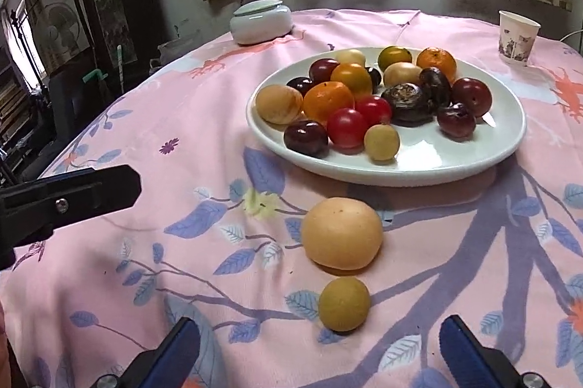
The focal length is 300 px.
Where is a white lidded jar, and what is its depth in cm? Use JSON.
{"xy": [260, 21], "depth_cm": 48.7}
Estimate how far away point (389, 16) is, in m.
0.533
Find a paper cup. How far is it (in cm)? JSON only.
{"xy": [517, 38], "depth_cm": 31.3}
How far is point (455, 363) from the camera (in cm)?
9.8
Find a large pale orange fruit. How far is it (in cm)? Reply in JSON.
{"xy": [342, 233], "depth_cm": 15.5}
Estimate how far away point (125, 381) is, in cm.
6.5
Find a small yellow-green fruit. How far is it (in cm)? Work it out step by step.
Pixel: (344, 304)
Edge pixels: (329, 329), (359, 280)
Apparent size = sqrt((359 - 329)^2 + (329 - 280)^2) = 57 px
Actual size ≈ 2.8 cm
Distance = focal length * actual size / apparent size = 300 * 2.8 / 57 = 14.7 cm
